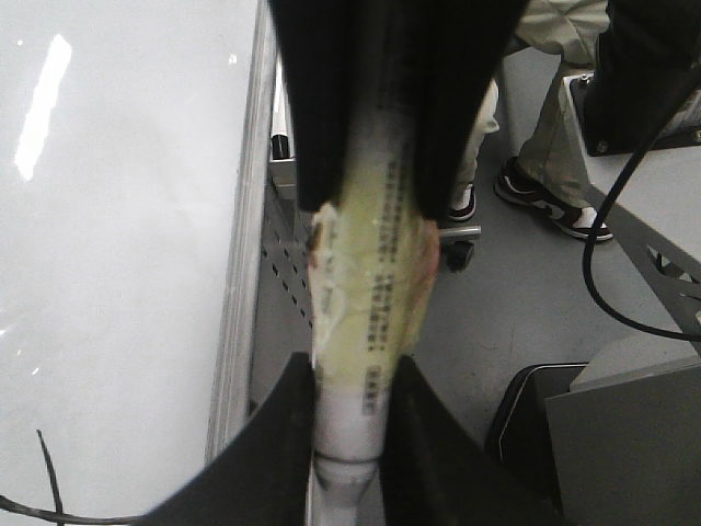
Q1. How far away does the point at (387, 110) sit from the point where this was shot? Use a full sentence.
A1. Seen from the camera, the point at (387, 110) lies at a depth of 0.091 m.

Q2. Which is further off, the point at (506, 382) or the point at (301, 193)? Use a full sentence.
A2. Measured from the camera, the farther of the point at (506, 382) and the point at (301, 193) is the point at (506, 382).

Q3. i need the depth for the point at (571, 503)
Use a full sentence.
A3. In this image, the depth of the point at (571, 503) is roughly 0.759 m.

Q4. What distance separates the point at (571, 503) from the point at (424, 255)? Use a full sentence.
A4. A straight line from the point at (571, 503) to the point at (424, 255) would be 0.804 m long.

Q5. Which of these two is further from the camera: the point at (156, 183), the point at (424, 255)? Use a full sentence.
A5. As for the point at (156, 183) and the point at (424, 255), the farther away is the point at (156, 183).

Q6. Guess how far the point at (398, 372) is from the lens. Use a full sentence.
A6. Relative to the camera, the point at (398, 372) sits at a depth of 0.103 m.

